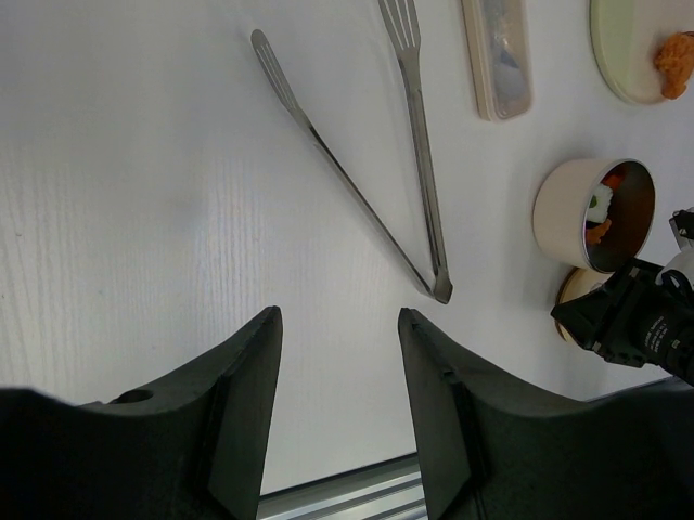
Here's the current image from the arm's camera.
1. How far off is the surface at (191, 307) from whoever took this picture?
Somewhere near 30.8 cm.
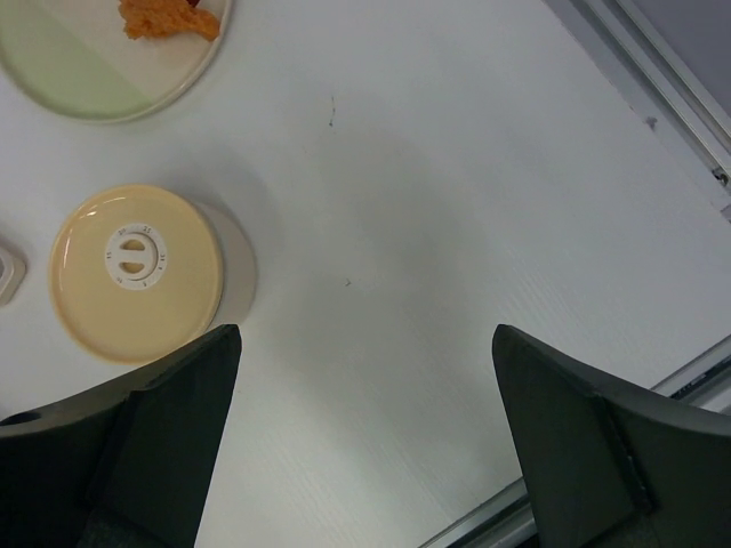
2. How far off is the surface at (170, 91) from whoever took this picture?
Somewhere near 34.2 cm.
